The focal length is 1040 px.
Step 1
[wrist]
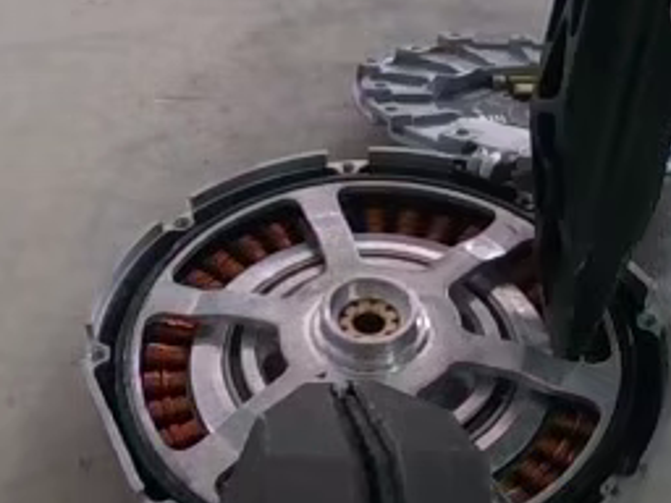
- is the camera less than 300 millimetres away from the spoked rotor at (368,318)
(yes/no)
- yes
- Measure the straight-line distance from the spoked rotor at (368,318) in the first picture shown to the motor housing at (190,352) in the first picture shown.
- 30 millimetres
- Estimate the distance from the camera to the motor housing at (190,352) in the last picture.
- 169 millimetres
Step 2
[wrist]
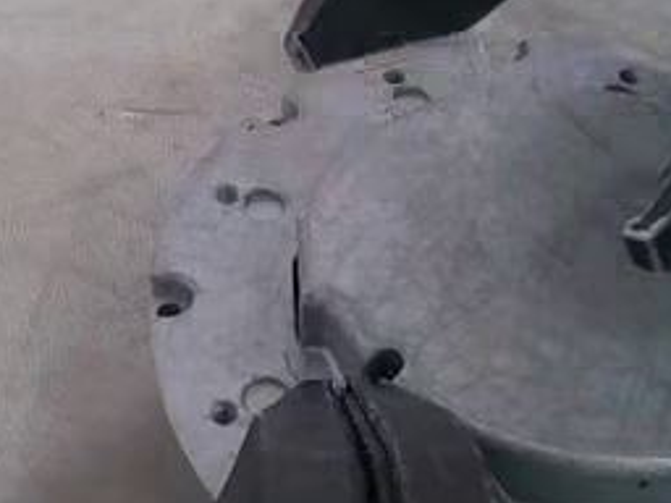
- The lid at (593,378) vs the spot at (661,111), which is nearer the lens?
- the lid at (593,378)
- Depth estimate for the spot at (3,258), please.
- 163 millimetres
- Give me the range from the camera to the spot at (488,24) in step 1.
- 284 millimetres
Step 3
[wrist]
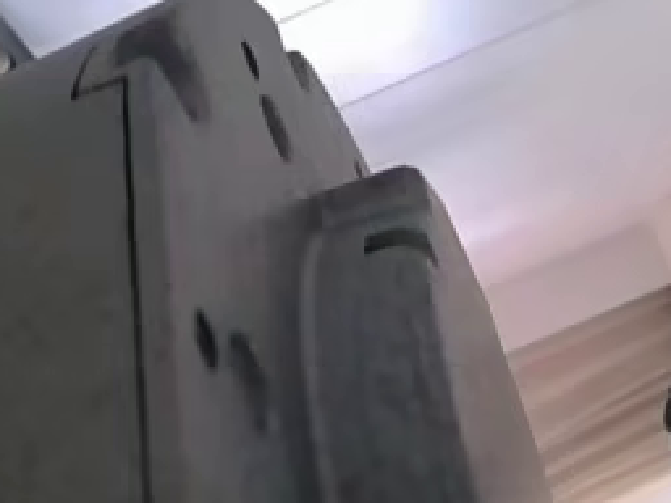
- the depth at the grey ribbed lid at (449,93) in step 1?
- 239 millimetres
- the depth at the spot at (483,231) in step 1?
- 191 millimetres
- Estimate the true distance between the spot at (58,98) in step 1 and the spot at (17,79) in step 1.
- 17 millimetres
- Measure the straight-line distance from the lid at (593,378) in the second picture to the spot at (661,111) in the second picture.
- 44 millimetres
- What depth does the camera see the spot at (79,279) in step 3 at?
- 62 millimetres
